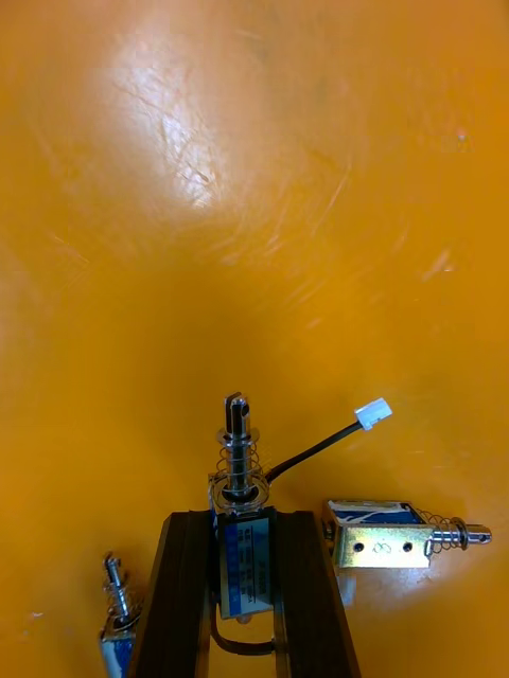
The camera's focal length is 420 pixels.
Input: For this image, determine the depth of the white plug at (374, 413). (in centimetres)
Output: Maybe 13cm.
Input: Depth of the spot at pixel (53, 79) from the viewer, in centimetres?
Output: Somewhere near 11cm.
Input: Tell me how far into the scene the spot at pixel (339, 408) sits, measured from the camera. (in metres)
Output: Approximately 0.13m.
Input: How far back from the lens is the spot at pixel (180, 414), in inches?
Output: It's about 5in away.
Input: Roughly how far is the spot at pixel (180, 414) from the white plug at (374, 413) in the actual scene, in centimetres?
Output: Estimated: 6cm.
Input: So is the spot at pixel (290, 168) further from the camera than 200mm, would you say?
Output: nope
